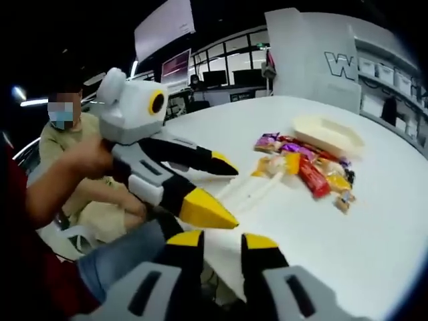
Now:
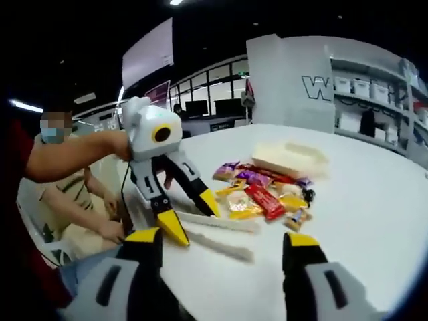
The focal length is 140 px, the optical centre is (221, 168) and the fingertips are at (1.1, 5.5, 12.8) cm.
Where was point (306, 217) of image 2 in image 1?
[352, 198]
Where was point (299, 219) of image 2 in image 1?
[347, 200]
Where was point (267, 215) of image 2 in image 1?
[315, 192]
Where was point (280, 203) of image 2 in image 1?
[327, 181]
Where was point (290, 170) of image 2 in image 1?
[334, 147]
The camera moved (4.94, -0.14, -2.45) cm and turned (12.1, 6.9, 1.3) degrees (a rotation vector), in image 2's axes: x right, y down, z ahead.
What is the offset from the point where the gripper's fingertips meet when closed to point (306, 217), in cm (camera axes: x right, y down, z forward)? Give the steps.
Match in image 1: (352, 198)
Lens distortion: too large to triangulate
Depth ~ 16.3 cm
Right of the camera ~ 12.0 cm
Down from the camera ~ 6.9 cm
From the fingertips = (right, down, depth) - fingertips = (12.0, 6.9, 16.3) - (1.1, 5.5, 12.8) = (10.9, 1.4, 3.5) cm
Between the fingers? no
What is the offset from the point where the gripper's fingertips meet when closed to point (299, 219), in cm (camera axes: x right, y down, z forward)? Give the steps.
Match in image 1: (347, 200)
Lens distortion: too large to triangulate
Depth ~ 15.9 cm
Right of the camera ~ 10.5 cm
Down from the camera ~ 6.8 cm
From the fingertips = (right, down, depth) - fingertips = (10.5, 6.8, 15.9) - (1.1, 5.5, 12.8) = (9.4, 1.3, 3.1) cm
Between the fingers? no
